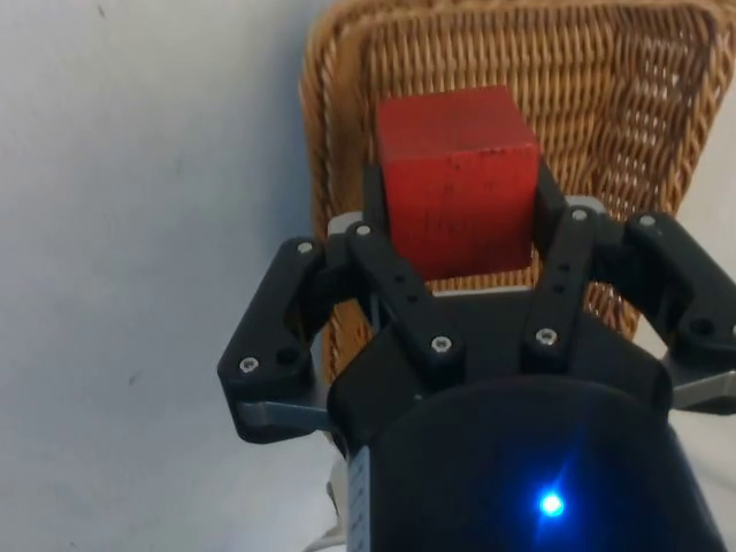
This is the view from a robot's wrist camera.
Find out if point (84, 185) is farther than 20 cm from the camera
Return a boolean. true
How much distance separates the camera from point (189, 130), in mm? 367 mm from the camera.
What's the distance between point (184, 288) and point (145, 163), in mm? Close to 87 mm.
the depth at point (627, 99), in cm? It's 36.2 cm away.
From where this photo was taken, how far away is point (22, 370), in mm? 461 mm.
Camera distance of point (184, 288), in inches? It's roughly 17.0 in from the lens.
